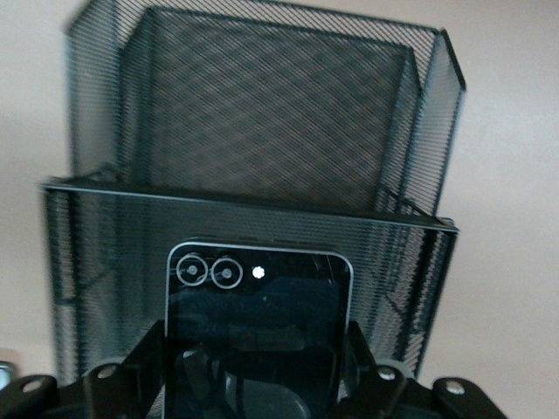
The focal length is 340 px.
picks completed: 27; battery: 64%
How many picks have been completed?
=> 27 picks
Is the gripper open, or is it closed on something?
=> It is closed on an object held between its jaws.
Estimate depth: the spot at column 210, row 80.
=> 31.8 cm
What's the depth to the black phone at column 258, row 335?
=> 13.5 cm
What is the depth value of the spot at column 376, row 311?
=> 32.0 cm
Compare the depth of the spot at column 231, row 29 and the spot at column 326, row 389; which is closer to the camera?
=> the spot at column 326, row 389
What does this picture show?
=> A black gripper holds a dark phone with two rear cameras in front of black wire mesh baskets against a pale wall.
